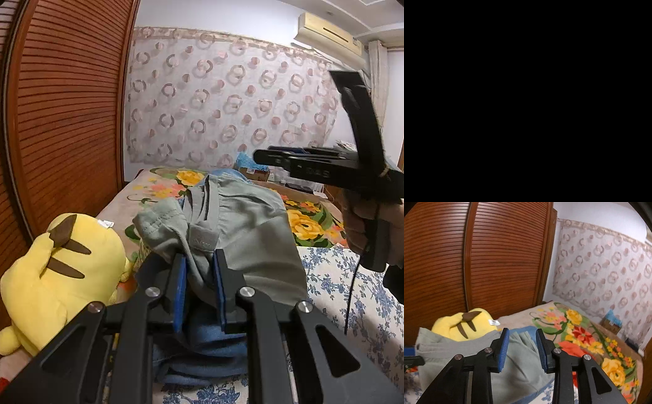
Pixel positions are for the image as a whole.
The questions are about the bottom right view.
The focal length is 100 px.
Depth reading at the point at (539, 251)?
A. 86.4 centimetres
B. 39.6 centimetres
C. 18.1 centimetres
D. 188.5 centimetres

A

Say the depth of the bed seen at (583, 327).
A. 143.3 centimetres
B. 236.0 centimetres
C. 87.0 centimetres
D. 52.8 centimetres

C

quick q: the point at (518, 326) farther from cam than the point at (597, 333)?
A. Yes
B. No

B

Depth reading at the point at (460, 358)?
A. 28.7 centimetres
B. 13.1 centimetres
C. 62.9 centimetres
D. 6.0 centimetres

D

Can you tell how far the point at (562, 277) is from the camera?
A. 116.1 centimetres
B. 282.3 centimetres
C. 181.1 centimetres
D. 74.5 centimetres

C

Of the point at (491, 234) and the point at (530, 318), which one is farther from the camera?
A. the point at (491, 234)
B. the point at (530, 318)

B

